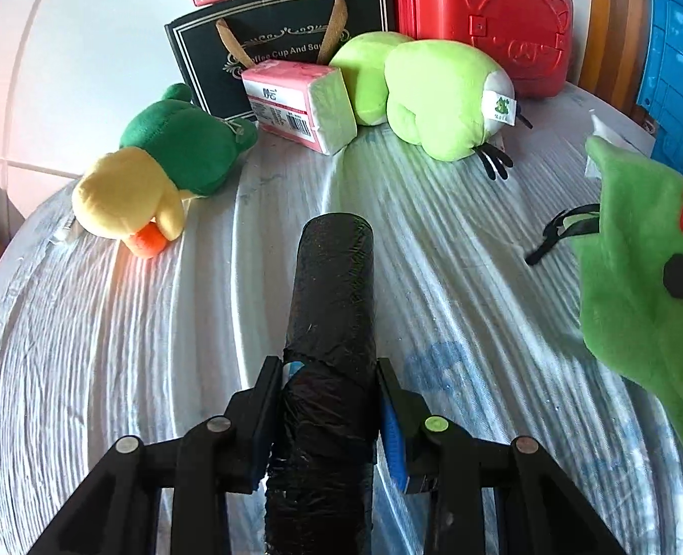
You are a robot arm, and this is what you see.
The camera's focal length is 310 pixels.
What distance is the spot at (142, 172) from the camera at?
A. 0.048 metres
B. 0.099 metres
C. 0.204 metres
C. 0.204 metres
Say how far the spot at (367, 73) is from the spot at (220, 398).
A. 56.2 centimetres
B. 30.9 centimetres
B. 30.9 centimetres
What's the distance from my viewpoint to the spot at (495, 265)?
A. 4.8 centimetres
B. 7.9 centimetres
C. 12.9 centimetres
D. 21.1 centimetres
D. 21.1 centimetres
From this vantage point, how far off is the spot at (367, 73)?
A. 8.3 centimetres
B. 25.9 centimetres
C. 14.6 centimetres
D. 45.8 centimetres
B. 25.9 centimetres
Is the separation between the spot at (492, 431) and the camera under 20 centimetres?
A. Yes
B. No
A. Yes
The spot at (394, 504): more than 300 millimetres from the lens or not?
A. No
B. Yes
A. No
